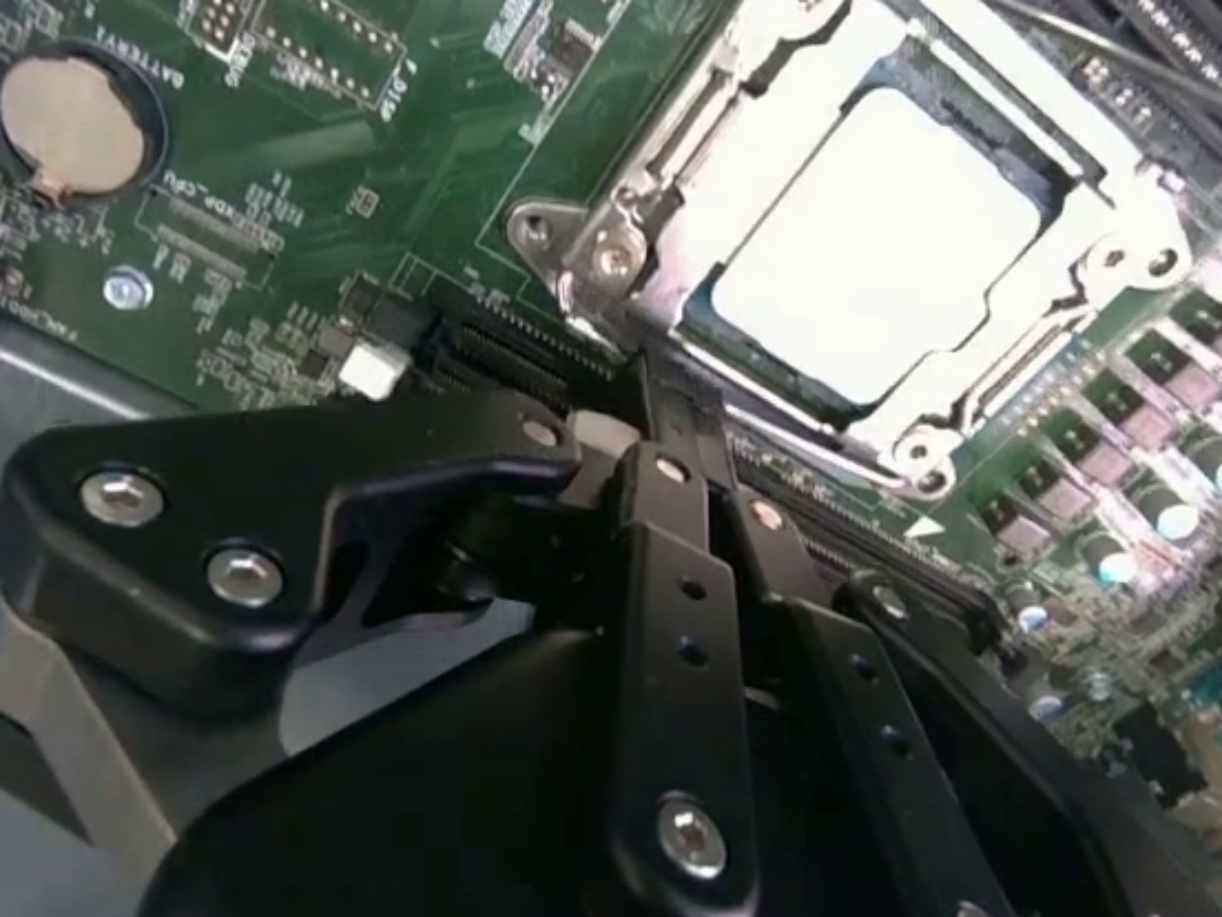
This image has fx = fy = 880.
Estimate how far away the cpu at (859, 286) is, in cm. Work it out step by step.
Real size ≈ 4.4 cm
Opposite edges: (795, 367), (971, 147)
Apparent size = sqrt((971 - 795)^2 + (367 - 147)^2) = 282 px
Distance = focal length * real size / apparent size = 880 * 4.4 / 282 = 13.7 cm
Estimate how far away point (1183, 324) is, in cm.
16.2
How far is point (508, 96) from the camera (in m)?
0.136
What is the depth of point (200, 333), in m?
0.155
